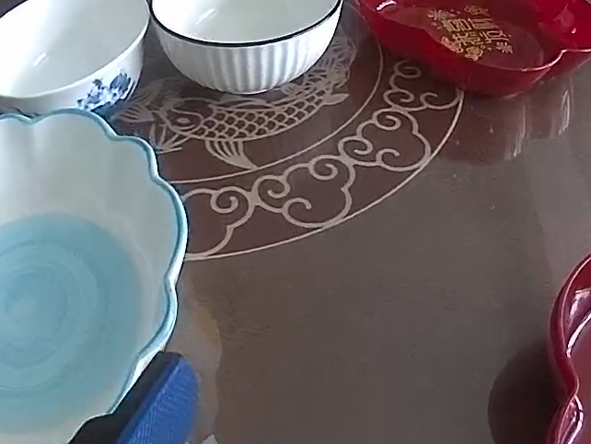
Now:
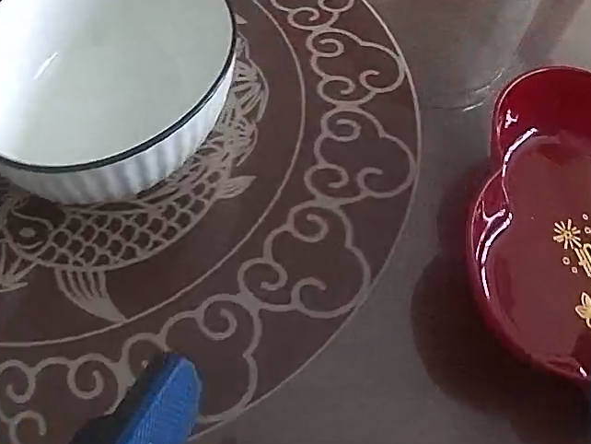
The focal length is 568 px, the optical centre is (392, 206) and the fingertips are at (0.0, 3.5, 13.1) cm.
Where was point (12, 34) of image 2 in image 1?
out of view
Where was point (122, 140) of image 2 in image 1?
[272, 33]
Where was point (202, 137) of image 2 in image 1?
[314, 61]
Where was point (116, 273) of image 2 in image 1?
[251, 142]
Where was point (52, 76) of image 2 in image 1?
[220, 4]
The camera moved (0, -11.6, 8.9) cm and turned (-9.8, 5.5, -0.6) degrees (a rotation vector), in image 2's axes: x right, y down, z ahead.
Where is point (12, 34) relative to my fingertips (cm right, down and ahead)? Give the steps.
Match in image 1: out of view, so can't triangulate
Depth ≈ 18.6 cm
Right of the camera ≈ -15.5 cm
Down from the camera ≈ -7.0 cm
Offset = (right, down, depth) − fingertips = (-15.5, -7.0, 18.6) − (0.0, 3.5, 13.1) = (-15.5, -10.5, 5.5) cm
Between the fingers? no
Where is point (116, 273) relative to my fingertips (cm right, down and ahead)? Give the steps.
Match in image 1: (251, 142)
Lens distortion: large, but it mostly cancels out here
Corrected for the turn = (251, 142) rotated by (9.8, -5.5, 0.6) degrees = (186, 35)
Shift in y = 35 − 273 = -238 px
Pixels from centre = 35 − 206 = -171 px
Depth = (focal length × move down − pixels from centre × move ahead) / shift = (568 × (-11.6) − (-171) × 8.9) / (-238) = (-6588.8 − (-1521.9)) / (-238) = -5066.9 / (-238) = 21.3 cm
Right of the camera ≈ -11.4 cm
Down from the camera ≈ 2.8 cm
Offset = (right, down, depth) − fingertips = (-11.4, 2.8, 21.3) − (0.0, 3.5, 13.1) = (-11.4, -0.7, 8.2) cm
Between the fingers? no
